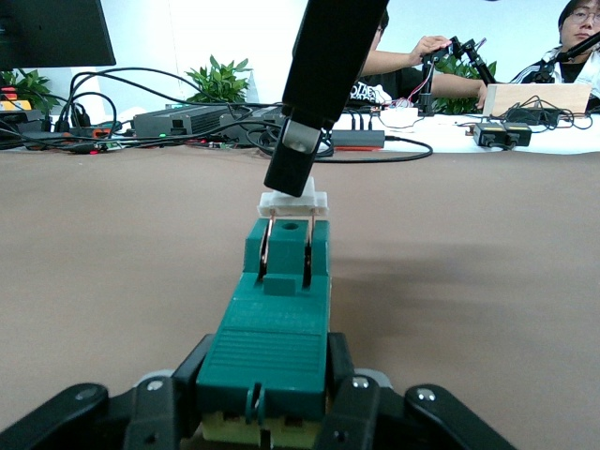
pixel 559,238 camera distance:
28.8 centimeters
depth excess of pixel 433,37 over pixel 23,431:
123.9 centimeters
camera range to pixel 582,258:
25.8 centimeters
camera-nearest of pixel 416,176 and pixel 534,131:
Pixel 416,176
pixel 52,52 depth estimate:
75.4 centimeters
